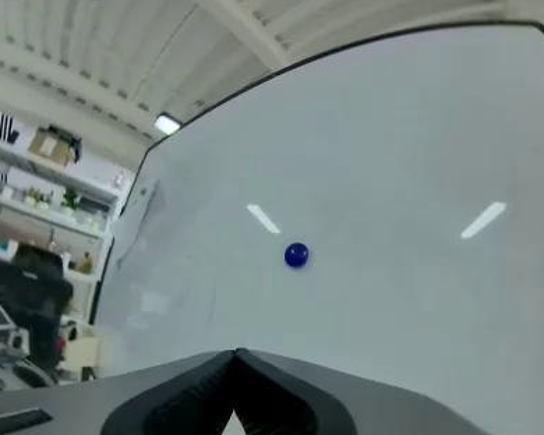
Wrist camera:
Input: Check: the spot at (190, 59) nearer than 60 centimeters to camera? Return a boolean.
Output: False
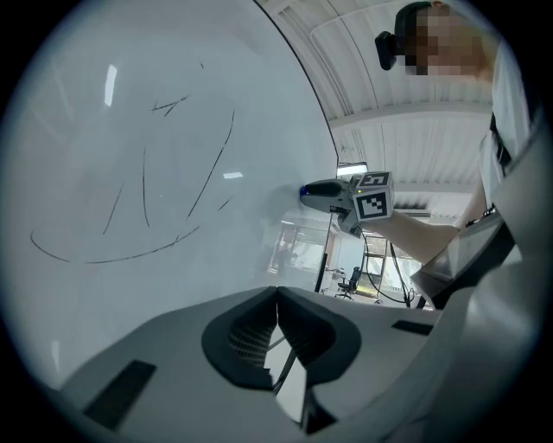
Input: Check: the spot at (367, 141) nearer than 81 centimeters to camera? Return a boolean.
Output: False
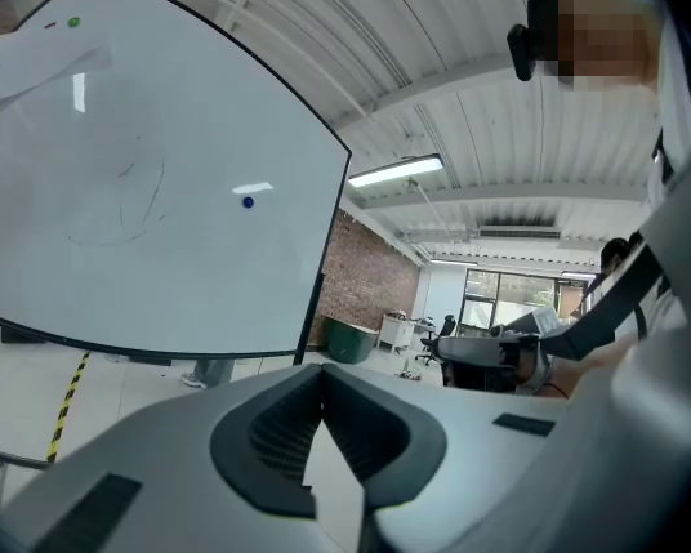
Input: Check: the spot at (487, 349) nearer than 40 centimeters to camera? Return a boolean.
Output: True
